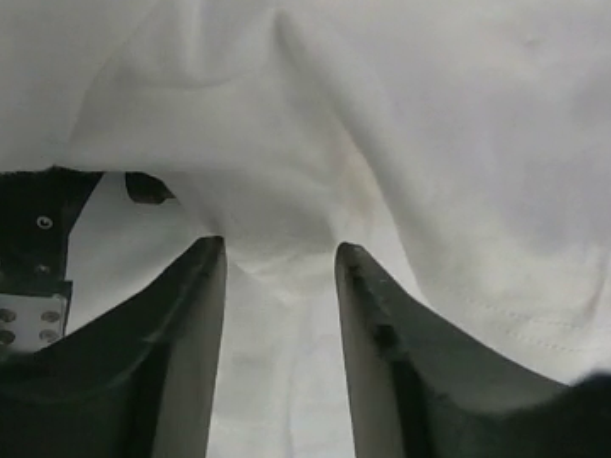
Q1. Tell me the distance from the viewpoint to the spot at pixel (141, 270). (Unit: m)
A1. It's about 0.150 m away.

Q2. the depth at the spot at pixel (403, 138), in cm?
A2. The spot at pixel (403, 138) sits about 14.0 cm away.

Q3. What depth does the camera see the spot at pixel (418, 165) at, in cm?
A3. 14.3 cm.

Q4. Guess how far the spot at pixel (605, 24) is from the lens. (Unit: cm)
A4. 17.0 cm, roughly.

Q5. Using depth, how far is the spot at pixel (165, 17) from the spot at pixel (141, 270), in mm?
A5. It's about 62 mm.

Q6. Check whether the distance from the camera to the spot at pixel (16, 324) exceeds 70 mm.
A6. yep

